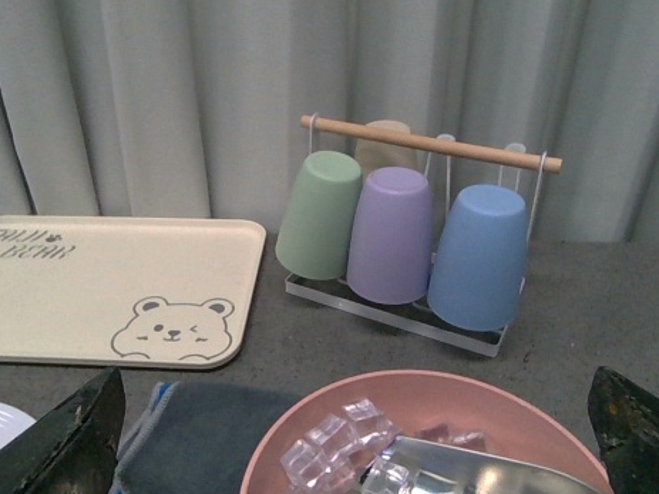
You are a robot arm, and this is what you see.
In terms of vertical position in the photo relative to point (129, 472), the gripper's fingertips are further up.
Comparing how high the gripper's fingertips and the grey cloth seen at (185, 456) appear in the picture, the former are higher.
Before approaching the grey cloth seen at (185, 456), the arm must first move 9.2 centimetres to the left and 26.9 centimetres down.
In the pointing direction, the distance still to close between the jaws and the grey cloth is 21.0 centimetres.
